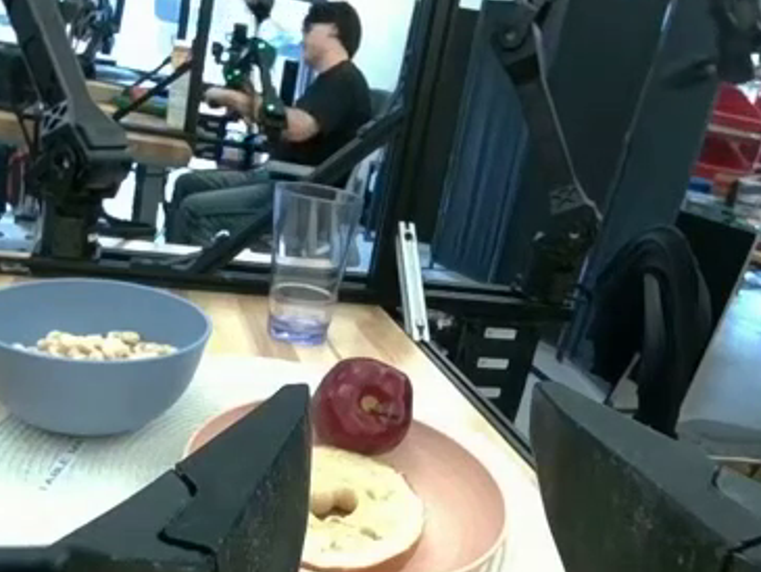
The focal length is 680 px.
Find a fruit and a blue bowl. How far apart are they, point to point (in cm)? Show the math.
Fruit: at (361, 401), depth ~ 42.7 cm
Blue bowl: at (78, 397), depth ~ 39.1 cm
Offset across the image ~ 16.5 cm
Depth offset = 42.7 - 39.1 = 3.6 cm
Distance = sqrt(offset across the image**2 + depth offset**2) = sqrt(16.5**2 + 3.6**2) = 16.9 cm
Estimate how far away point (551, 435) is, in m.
0.097
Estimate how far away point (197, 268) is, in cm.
76.3
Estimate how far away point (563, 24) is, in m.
3.538
